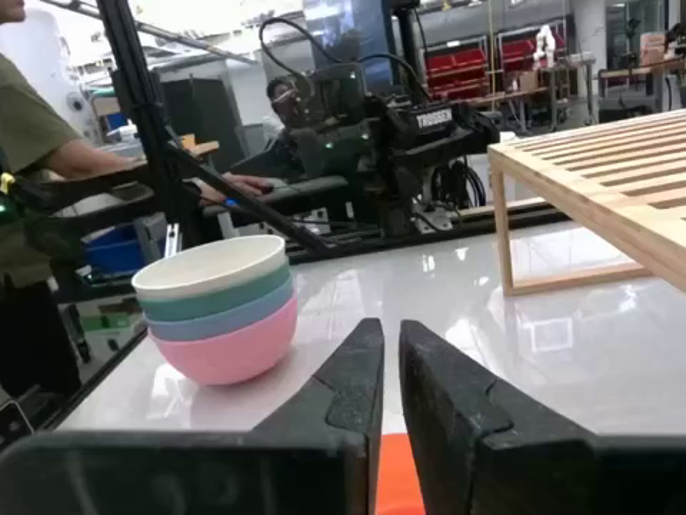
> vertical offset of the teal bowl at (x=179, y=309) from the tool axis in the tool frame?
123 mm down
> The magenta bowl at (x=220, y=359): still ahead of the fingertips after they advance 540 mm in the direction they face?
nope
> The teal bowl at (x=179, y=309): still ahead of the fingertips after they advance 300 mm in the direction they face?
nope
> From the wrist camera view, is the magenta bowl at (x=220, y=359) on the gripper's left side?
yep
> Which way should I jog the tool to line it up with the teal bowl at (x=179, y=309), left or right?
left
